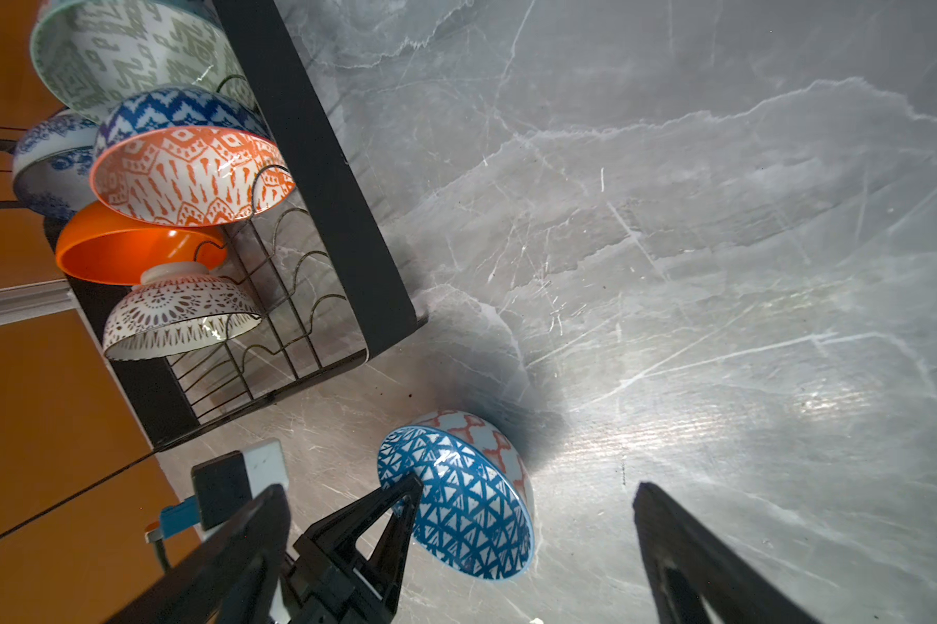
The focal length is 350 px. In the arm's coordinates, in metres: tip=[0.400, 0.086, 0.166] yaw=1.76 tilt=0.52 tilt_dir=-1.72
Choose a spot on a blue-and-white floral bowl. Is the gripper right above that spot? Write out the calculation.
Blue-and-white floral bowl: at (54, 150)
Spot straight below the gripper: (570, 321)
Gap right in the picture ≈ -0.347 m
Gap up in the picture ≈ 0.099 m
Picture right, in the arm's axes = (cos(yaw), sin(yaw)) = (cos(1.76), sin(1.76)) = (-0.188, 0.982)
Picture up, in the arm's axes = (-sin(yaw), cos(yaw)) = (-0.982, -0.188)
Move = gap right * picture right + gap up * picture up = -0.347 * (-0.188, 0.982) + 0.099 * (-0.982, -0.188) = (-0.032, -0.359) m
Target = tip + move = (0.400, 0.086) + (-0.032, -0.359) = (0.368, -0.273) m
Distance to move = sqrt((-0.032)^2 + (-0.359)^2) = 0.360 m
Lined up (within 0.02 m)? 0.360 >= 0.02, so no
